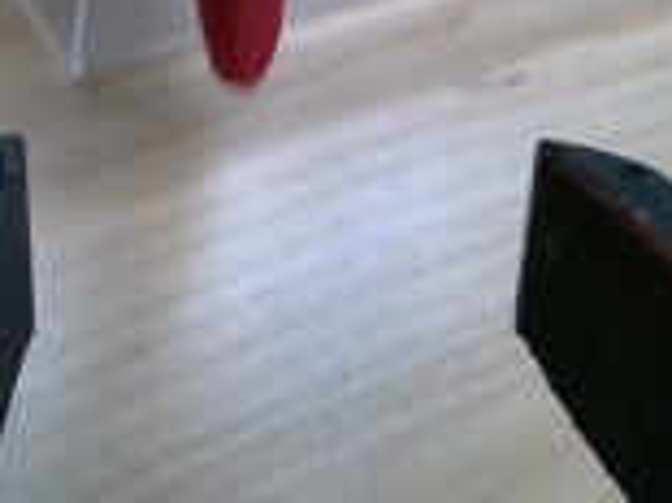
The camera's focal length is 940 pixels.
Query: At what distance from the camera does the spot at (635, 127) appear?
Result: 8.8 in
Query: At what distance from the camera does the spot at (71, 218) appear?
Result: 6.5 in
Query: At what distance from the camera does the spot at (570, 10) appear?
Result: 9.4 in
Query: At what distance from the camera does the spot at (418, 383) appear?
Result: 6.7 in
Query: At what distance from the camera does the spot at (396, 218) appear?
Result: 7.4 in
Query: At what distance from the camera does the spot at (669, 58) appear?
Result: 9.5 in
